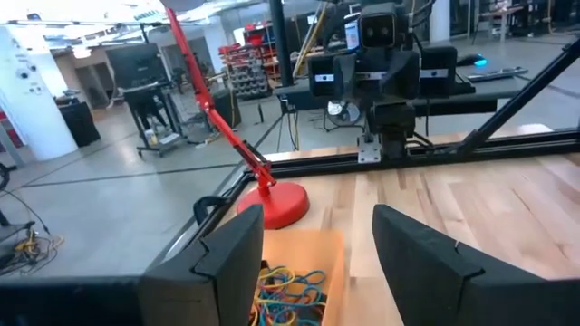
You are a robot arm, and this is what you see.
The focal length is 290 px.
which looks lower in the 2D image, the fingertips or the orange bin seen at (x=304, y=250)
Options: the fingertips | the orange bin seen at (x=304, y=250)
the orange bin seen at (x=304, y=250)
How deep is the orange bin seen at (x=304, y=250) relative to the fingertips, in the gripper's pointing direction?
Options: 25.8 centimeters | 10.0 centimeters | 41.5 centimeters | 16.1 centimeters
25.8 centimeters
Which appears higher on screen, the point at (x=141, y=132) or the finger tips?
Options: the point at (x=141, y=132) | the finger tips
the point at (x=141, y=132)
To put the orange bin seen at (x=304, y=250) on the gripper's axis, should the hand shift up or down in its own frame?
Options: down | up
down
